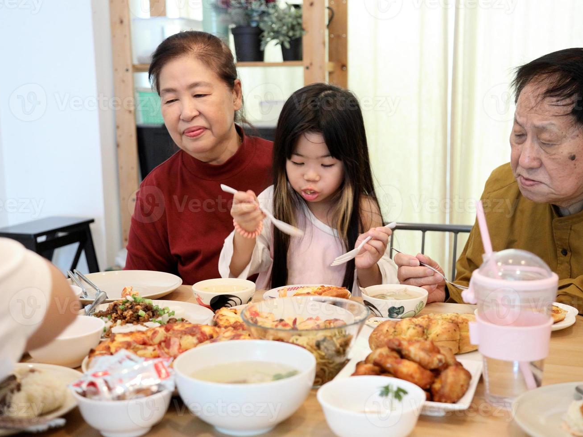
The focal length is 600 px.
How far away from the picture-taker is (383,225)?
1869 millimetres

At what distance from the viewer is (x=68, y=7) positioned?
133 inches

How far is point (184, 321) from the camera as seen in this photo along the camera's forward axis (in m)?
1.20

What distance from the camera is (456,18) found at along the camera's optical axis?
126 inches

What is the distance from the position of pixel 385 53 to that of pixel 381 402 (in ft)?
9.29

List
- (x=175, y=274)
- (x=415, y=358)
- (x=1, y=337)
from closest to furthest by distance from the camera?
1. (x=1, y=337)
2. (x=415, y=358)
3. (x=175, y=274)

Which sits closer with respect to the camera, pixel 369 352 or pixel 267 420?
pixel 267 420

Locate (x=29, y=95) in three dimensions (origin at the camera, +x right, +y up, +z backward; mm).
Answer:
(-1529, 716, -3497)

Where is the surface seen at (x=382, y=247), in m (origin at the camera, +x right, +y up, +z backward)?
(0.22, -0.07, -1.47)

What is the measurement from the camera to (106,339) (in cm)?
108

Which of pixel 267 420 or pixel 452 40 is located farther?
pixel 452 40

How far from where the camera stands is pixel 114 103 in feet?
11.6

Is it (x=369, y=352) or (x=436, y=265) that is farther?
(x=436, y=265)

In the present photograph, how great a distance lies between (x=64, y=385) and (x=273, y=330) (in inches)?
12.2

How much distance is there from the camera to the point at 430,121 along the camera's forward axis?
10.9ft

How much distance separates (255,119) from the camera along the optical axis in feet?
11.5

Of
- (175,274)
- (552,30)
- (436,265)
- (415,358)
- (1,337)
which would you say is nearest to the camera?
(1,337)

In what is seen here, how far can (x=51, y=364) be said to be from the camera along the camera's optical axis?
3.29 ft

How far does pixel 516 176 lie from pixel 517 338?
75 centimetres

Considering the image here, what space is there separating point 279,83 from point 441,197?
1.14m

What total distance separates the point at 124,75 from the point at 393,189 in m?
1.70

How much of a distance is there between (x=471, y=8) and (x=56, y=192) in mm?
2578

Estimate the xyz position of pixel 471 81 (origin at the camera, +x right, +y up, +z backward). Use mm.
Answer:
(976, 740, -3231)
